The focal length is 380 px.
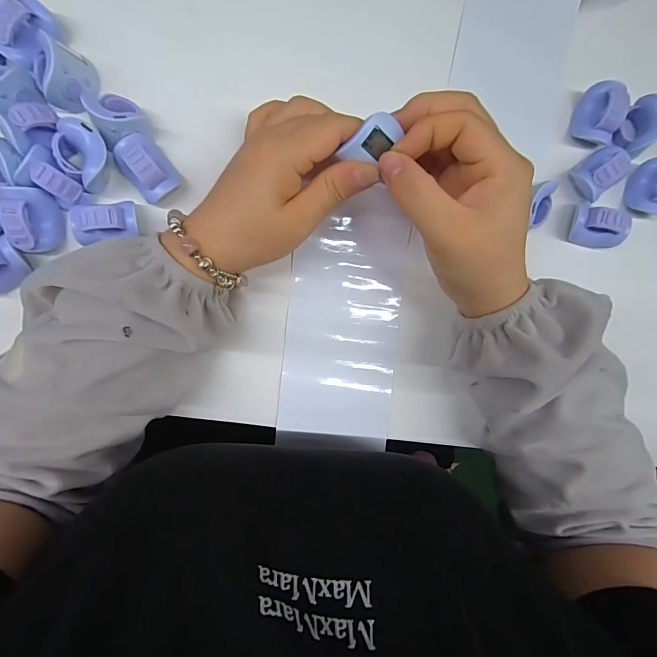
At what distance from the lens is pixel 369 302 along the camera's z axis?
29.2 cm

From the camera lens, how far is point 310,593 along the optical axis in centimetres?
16.1

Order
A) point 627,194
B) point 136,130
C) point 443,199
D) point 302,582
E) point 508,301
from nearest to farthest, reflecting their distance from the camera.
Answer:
point 302,582 → point 443,199 → point 508,301 → point 136,130 → point 627,194

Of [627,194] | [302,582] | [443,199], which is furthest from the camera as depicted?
[627,194]

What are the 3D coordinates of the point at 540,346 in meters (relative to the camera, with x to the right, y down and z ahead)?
(0.118, 0.010, 0.211)

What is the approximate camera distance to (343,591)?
0.164m

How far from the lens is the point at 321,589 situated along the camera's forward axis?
16.3 centimetres

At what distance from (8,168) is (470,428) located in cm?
36.5

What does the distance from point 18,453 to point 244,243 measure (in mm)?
168

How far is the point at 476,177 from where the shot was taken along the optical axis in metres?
0.205

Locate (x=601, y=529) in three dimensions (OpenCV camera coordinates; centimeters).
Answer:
(17.4, 12.8, 24.1)

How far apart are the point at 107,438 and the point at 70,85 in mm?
226

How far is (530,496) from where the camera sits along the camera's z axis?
260mm

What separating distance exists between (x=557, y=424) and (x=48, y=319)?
31.4cm

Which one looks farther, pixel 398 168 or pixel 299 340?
pixel 299 340

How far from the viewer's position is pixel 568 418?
0.767ft

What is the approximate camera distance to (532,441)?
0.245 metres

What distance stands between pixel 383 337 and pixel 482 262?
0.108m

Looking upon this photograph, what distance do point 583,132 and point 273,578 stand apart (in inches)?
14.38

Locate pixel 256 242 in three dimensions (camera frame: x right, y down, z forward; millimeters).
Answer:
(-41, -50, 218)

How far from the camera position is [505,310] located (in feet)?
0.727

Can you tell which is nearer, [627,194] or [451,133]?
[451,133]

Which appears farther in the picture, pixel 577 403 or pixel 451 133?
pixel 577 403
